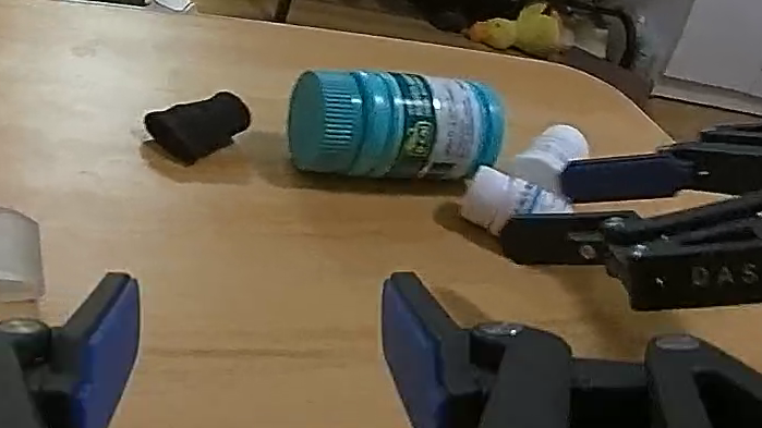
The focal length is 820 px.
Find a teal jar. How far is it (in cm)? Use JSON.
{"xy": [353, 124], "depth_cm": 33.2}
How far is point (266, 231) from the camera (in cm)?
31.1
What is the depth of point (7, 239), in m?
0.26
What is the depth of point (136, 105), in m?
0.37
